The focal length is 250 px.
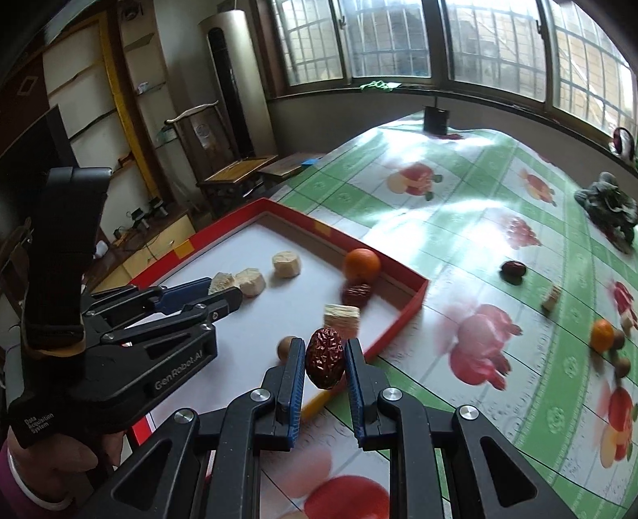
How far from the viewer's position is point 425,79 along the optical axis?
108.9 cm

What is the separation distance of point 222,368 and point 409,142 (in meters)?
0.471

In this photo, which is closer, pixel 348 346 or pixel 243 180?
pixel 348 346

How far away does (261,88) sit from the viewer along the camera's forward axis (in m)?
1.590

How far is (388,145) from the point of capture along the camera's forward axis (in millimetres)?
424

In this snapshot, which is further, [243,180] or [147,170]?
[147,170]

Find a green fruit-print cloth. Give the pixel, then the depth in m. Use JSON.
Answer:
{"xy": [461, 222], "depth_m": 0.301}

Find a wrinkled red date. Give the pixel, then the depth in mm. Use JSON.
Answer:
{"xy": [325, 363], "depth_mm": 106}

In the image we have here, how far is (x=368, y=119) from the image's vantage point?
1.381m

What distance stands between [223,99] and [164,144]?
21.78 inches

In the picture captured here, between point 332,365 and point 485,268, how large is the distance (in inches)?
8.74

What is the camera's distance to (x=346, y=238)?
25.9 centimetres

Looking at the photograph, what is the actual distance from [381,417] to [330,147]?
6.023 feet

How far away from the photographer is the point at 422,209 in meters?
0.333

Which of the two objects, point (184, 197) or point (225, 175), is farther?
point (184, 197)

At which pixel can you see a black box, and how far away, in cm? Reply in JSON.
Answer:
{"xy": [436, 119], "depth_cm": 43.6}

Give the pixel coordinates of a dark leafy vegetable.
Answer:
[610,205]

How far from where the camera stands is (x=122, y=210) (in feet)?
4.828

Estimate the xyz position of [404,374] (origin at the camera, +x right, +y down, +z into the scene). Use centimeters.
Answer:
(6.6, 8.6, 16.9)

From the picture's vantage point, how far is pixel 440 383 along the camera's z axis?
15.7 centimetres

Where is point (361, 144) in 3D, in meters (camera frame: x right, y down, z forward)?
(0.080, -0.221, 0.439)
